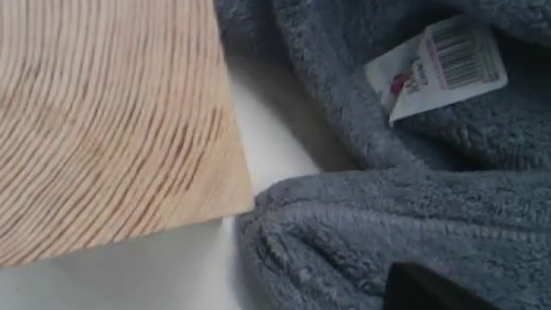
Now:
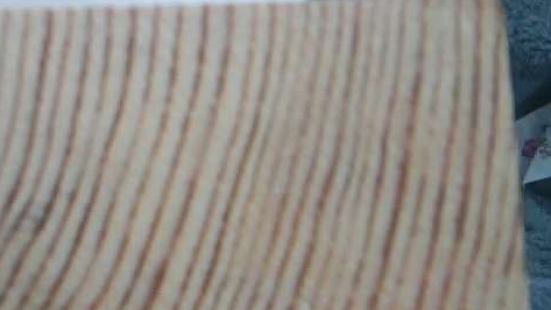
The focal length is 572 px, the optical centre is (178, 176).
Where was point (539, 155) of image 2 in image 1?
[406, 90]
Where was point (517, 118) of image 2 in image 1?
[386, 51]
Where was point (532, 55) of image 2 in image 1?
out of view
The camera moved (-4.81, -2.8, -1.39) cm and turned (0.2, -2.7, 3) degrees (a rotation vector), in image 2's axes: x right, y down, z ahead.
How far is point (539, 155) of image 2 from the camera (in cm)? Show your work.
Same point in image 1: (406, 90)
Lens distortion: small
Corrected for the turn = (406, 90) rotated by (-0.2, 2.7, -3) degrees = (433, 78)
Shift in x = 433 − 539 = -106 px
Pixels from centre = 433 − 178 = 255 px
Depth = (focal length × move right − pixels from centre × move ahead) / shift = (572 × (-4.81) − 255 × (-1.39)) / (-106) = (-2751.32 − (-354.45)) / (-106) = -2396.87 / (-106) = 22.6 cm
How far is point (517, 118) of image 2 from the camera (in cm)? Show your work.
Same point in image 1: (386, 51)
Lens distortion: small
Corrected for the turn = (386, 51) rotated by (-0.2, 2.7, -3) degrees = (410, 39)
Shift in x = 410 − 517 = -107 px
Pixels from centre = 410 − 178 = 232 px
Depth = (focal length × move right − pixels from centre × move ahead) / shift = (572 × (-4.81) − 232 × (-1.39)) / (-107) = (-2751.32 − (-322.48)) / (-107) = -2428.84 / (-107) = 22.7 cm
